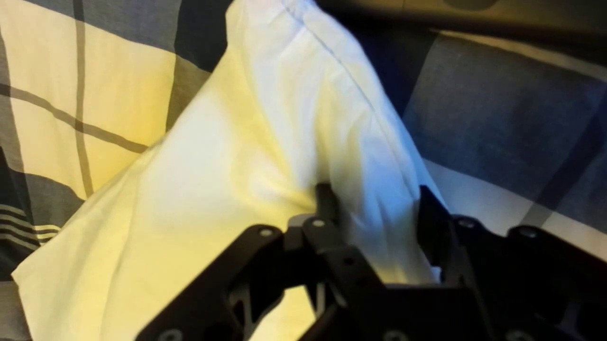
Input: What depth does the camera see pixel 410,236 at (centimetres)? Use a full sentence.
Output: By my estimate, pixel 410,236 is 15.0 cm from the camera.
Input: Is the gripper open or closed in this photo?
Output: Closed on the cloth
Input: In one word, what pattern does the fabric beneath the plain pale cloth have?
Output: Plaid
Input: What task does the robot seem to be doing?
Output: It seems to be gripping and moving a pale piece of cloth.
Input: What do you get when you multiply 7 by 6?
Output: 42
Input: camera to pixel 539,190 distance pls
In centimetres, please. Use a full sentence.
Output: Looking through the camera, pixel 539,190 is about 16.8 cm away.
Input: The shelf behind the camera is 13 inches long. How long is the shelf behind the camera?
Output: The shelf is 13 inches long.
